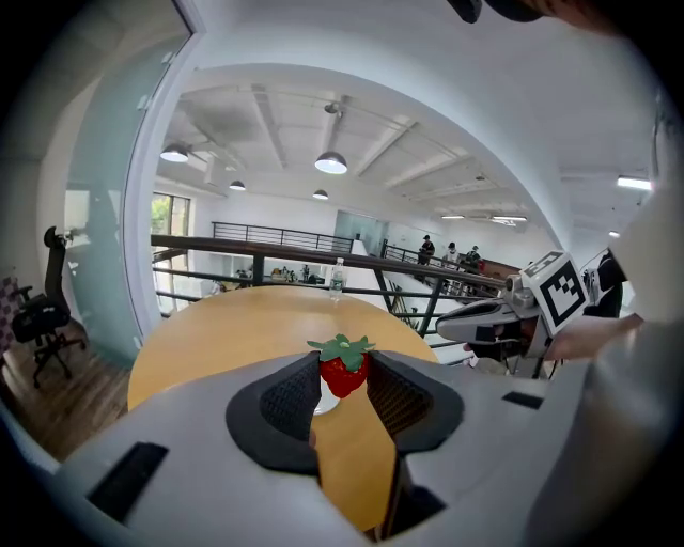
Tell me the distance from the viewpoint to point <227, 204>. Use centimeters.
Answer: roughly 529.7 cm
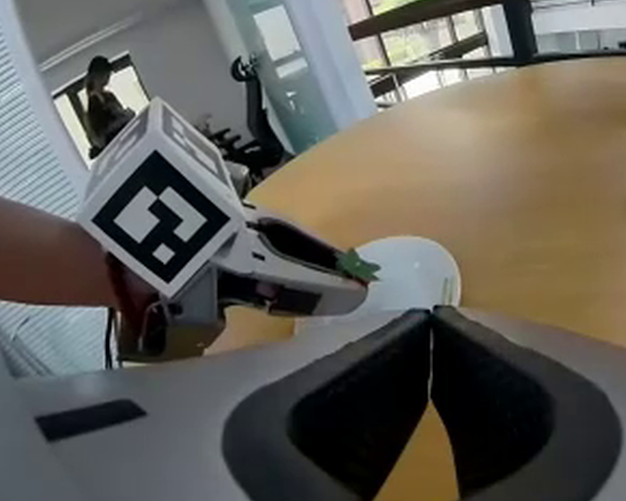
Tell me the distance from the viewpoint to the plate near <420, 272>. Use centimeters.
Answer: roughly 29.2 cm
